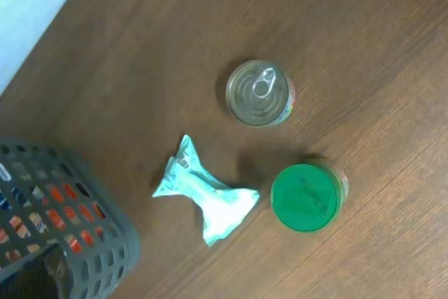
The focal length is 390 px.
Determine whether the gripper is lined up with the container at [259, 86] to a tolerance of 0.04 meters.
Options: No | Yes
No
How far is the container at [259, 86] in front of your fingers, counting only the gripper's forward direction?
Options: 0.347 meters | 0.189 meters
0.347 meters
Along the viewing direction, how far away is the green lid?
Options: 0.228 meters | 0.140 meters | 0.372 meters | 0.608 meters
0.372 meters
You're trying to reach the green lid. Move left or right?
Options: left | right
right
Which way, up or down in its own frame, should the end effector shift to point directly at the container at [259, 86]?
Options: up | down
down
